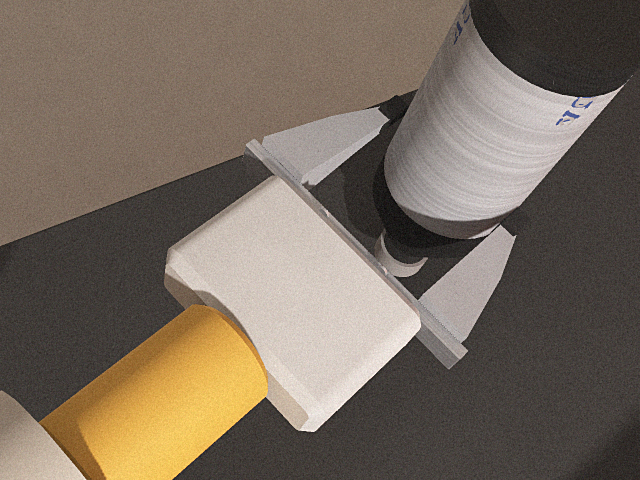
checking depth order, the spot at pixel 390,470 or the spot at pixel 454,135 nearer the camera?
The spot at pixel 454,135 is nearer the lens.
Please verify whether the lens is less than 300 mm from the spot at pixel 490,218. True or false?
False
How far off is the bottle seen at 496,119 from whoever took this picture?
The bottle seen at 496,119 sits about 305 mm away.
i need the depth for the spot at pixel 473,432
I'd estimate 462 mm.
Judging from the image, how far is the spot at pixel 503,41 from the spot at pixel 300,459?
approx 279 mm
